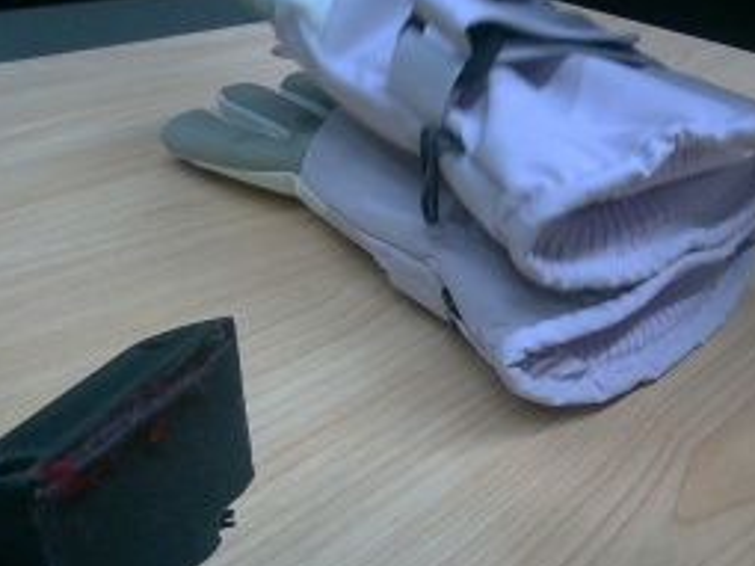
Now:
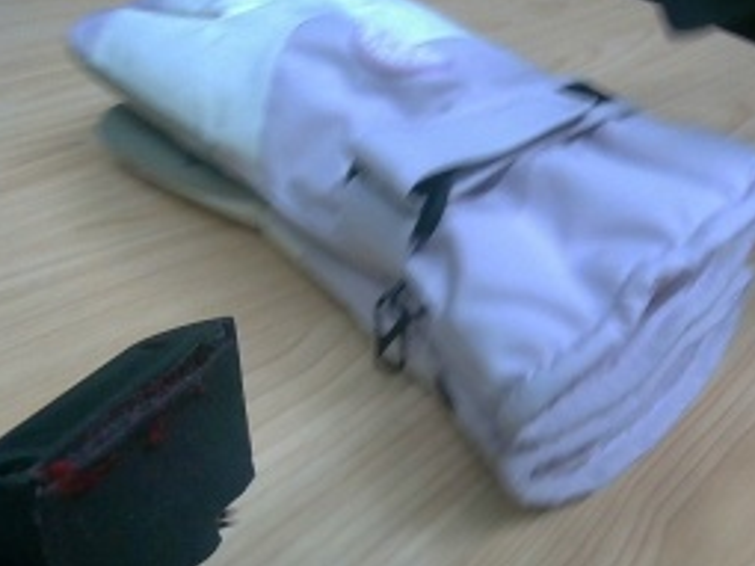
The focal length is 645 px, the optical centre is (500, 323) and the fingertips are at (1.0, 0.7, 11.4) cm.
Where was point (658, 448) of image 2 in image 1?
[678, 378]
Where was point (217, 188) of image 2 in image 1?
[262, 158]
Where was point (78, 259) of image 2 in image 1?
[141, 235]
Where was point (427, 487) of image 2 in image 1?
[448, 407]
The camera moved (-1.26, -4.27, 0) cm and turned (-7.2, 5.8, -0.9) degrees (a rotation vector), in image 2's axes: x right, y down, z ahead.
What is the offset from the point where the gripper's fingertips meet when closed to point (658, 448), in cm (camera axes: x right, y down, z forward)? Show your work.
Same point in image 1: (678, 378)
Lens distortion: small
Corrected for the turn = (678, 378) rotated by (7.2, -5.8, 0.9) degrees = (609, 299)
Disparity in y = 299 - 448 = -149 px
Pixels from centre = 299 - 323 = -24 px
Depth = (focal length * move down - pixels from centre * move ahead) / disparity = (645 * (-4.27) - (-24) * 0) / (-149) = (-2754.15 - 0) / (-149) = -2754.15 / (-149) = 18.5 cm
Right of the camera = (x - centre x) * depth / focal length = (658 - 500) * 18.5 / 645 = 4.5 cm
Down from the camera = (y - centre y) * depth / focal length = (448 - 323) * 18.5 / 645 = 3.6 cm
From the fingertips = (right, down, depth) - fingertips = (4.5, 3.6, 18.5) - (1.0, 0.7, 11.4) = (3.5, 2.9, 7.1) cm
Between the fingers? no
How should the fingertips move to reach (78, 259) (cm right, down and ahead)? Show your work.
Same point in image 1: (141, 235)
Lens distortion: small
Corrected for the turn = (141, 235) rotated by (7.2, -5.8, 0.9) degrees = (41, 135)
Disparity in y = 135 - 259 = -124 px
Pixels from centre = 135 - 323 = -188 px
Depth = (focal length * move down - pixels from centre * move ahead) / disparity = (645 * (-4.27) - (-188) * 0) / (-124) = (-2754.15 - 0) / (-124) = -2754.15 / (-124) = 22.2 cm
Right of the camera ~ -14.7 cm
Down from the camera ~ -2.2 cm
From the fingertips = (right, down, depth) - fingertips = (-14.7, -2.2, 22.2) - (1.0, 0.7, 11.4) = (-15.7, -2.9, 10.8) cm
Between the fingers? no
